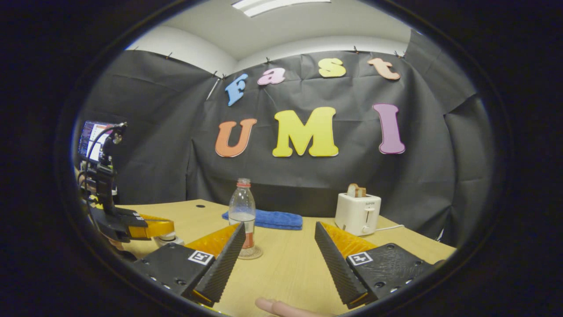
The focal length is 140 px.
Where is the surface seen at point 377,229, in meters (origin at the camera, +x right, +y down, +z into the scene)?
(0.352, 0.280, 0.385)

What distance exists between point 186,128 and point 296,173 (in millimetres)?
1011

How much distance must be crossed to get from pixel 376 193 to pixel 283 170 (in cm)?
46.7

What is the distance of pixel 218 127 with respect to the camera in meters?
0.979

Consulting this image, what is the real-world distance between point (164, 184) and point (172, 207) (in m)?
0.483

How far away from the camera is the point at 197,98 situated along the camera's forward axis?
1.064 m

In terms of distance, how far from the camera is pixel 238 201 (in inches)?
10.52

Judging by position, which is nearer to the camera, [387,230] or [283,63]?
[387,230]

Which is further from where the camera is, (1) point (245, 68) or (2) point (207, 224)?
(1) point (245, 68)

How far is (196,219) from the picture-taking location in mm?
448

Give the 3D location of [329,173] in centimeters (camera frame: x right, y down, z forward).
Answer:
(21.0, 5.4, 60.8)

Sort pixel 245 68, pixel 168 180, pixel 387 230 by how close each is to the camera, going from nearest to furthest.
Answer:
1. pixel 387 230
2. pixel 168 180
3. pixel 245 68

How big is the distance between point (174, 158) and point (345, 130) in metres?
1.200

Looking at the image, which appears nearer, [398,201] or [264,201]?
[398,201]

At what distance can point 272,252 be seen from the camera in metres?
0.304

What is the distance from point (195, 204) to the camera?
2.232ft

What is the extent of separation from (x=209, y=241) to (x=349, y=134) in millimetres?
663

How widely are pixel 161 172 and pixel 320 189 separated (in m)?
1.155

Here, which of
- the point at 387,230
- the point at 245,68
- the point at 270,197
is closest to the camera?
the point at 387,230

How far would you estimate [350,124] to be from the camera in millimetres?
598

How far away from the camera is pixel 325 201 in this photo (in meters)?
0.609

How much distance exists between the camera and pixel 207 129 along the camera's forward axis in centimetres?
102.7

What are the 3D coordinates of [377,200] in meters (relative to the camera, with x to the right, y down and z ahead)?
(0.294, 0.132, 0.357)
